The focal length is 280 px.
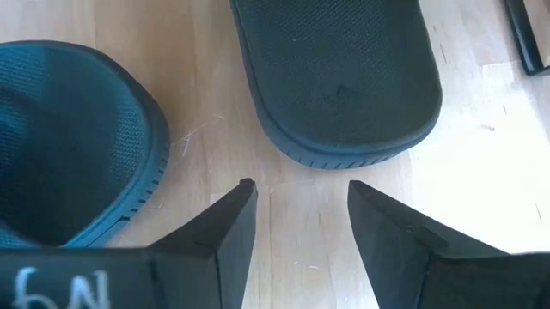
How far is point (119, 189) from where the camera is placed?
100 mm

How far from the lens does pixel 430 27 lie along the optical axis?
0.147m

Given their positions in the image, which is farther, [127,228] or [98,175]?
[127,228]

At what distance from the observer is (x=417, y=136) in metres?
0.111

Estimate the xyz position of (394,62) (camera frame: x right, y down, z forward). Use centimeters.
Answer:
(5.2, -3.9, 11.8)

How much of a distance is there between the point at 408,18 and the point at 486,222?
3.88 inches

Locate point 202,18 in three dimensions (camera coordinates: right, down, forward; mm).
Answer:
(-37, -70, 143)

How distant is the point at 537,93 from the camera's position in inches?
5.50

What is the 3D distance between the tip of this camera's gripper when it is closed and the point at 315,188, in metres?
0.020

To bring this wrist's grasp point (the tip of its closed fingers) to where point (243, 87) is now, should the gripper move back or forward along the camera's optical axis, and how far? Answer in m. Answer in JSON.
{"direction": "forward", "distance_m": 0.027}

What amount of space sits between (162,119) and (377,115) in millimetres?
86

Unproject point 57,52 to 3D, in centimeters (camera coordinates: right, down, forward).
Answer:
(-8.4, -4.0, 10.8)

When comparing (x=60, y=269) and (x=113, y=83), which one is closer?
(x=60, y=269)

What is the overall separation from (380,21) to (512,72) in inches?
3.16

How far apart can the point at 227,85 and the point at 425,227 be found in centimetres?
10.4

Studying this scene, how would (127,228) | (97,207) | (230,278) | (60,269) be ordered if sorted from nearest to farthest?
(60,269)
(230,278)
(97,207)
(127,228)

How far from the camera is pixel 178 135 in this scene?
0.130 metres

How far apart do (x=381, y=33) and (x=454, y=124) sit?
58mm

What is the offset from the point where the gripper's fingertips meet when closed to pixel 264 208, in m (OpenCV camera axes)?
(-0.015, 0.005, 0.016)

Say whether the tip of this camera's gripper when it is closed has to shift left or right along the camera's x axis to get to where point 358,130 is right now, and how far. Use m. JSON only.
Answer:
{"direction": "right", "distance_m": 0.023}

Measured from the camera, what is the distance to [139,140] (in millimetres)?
102

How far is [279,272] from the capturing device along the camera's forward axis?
0.120 meters

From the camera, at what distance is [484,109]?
0.137m

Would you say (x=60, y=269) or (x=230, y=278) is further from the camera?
(x=230, y=278)

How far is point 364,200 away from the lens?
91mm

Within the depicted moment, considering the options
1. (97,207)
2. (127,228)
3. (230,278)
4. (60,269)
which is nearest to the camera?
(60,269)

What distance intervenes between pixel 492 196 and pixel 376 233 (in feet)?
0.275
